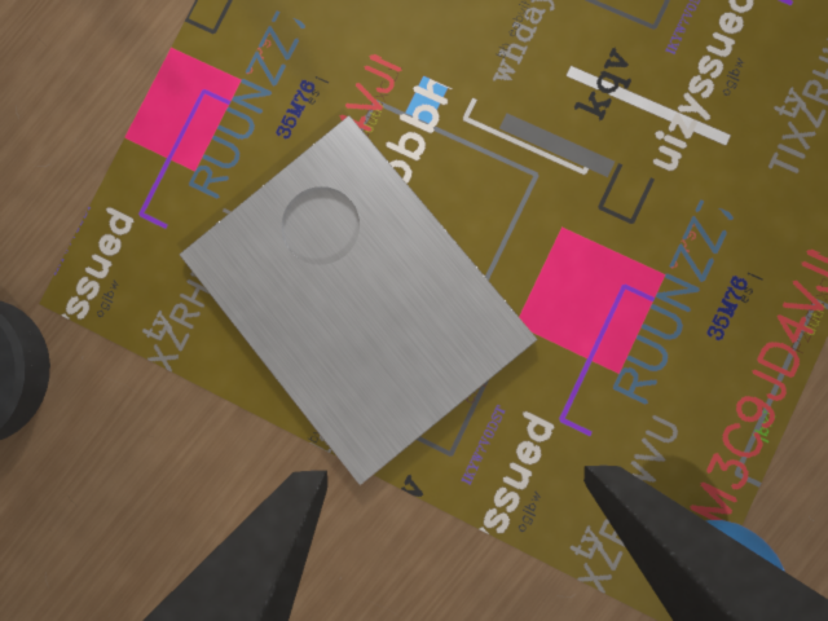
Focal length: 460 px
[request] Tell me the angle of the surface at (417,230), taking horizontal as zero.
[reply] about 0 degrees
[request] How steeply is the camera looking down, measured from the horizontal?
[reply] about 86 degrees
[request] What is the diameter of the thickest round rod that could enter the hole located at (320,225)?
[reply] about 5cm
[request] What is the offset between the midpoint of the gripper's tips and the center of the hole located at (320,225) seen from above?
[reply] about 12cm
